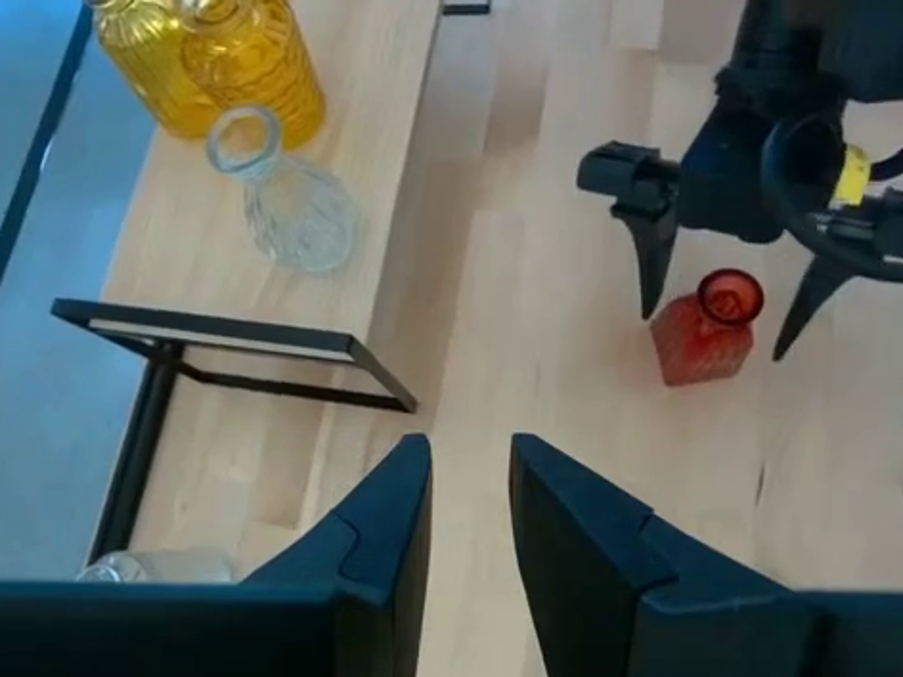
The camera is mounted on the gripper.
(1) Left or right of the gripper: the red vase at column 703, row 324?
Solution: right
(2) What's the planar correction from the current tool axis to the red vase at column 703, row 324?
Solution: 177 millimetres to the right; 64 millimetres down
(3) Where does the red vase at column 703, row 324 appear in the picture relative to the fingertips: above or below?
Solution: above
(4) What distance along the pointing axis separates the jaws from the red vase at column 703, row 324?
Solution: 281 millimetres
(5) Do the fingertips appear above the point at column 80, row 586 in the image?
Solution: yes
